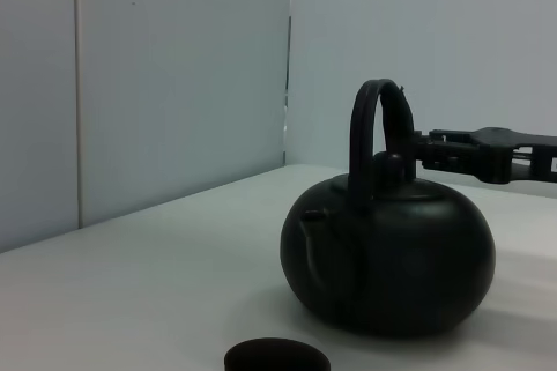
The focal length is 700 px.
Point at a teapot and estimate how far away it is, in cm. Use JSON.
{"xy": [386, 256], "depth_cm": 40.1}
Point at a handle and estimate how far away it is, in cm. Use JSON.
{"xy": [369, 117], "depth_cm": 42.1}
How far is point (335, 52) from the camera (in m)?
0.925
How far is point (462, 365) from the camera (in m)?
0.400
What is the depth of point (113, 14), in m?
0.660
